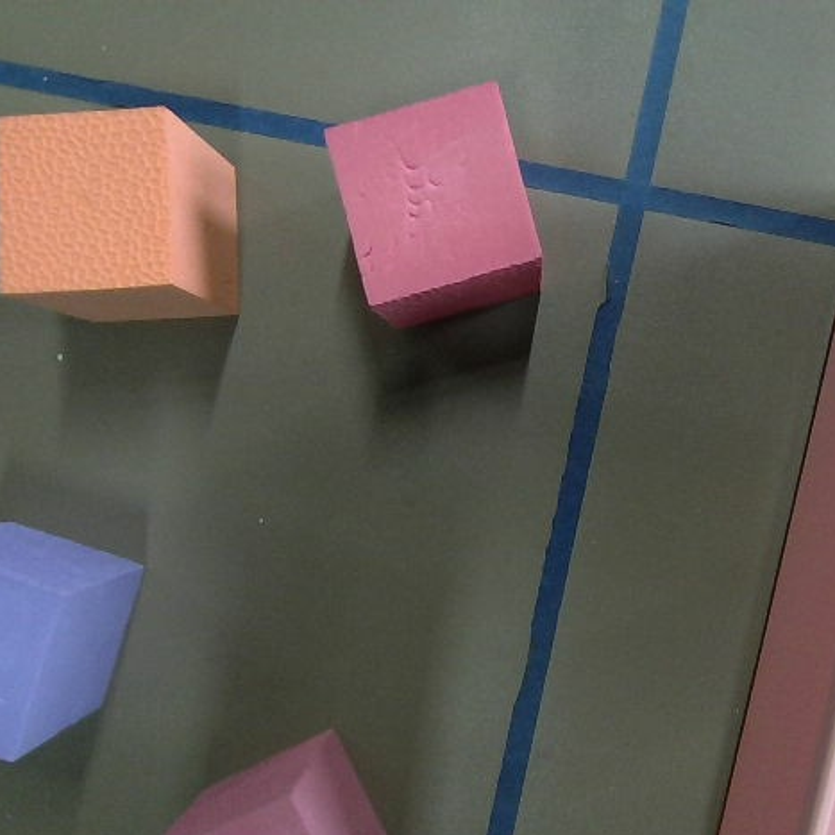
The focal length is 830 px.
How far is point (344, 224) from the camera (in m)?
0.330
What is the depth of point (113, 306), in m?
0.301
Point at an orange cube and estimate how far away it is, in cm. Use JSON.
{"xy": [117, 210], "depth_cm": 27.4}
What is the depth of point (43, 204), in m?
0.275
